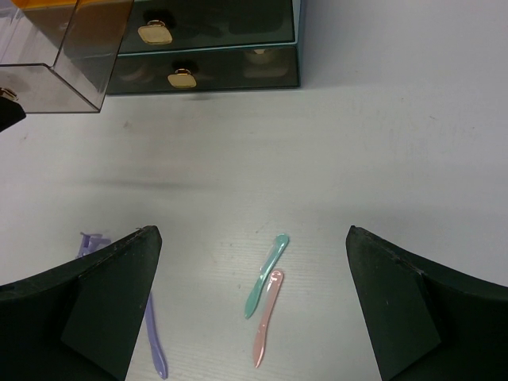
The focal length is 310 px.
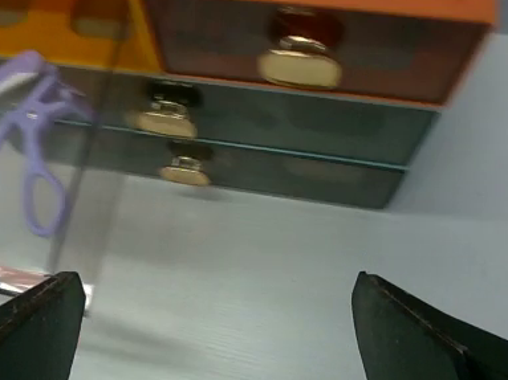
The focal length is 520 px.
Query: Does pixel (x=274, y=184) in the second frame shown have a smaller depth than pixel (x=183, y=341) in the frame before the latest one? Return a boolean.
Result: false
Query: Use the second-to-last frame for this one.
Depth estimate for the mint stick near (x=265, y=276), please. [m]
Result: 0.367
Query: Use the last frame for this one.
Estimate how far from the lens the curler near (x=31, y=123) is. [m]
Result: 0.281
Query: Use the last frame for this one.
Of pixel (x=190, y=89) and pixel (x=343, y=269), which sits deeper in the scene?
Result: pixel (x=343, y=269)
